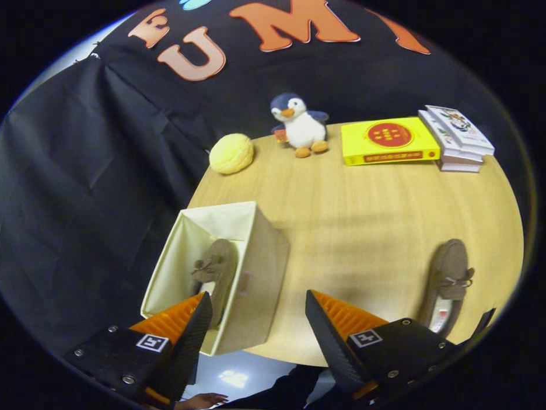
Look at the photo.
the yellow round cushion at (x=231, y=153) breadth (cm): 15
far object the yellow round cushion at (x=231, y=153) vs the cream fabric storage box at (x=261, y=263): yellow round cushion
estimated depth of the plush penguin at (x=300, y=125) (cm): 48
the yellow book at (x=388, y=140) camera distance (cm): 36
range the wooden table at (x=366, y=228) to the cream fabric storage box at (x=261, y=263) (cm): 23
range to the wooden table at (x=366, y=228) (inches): 14
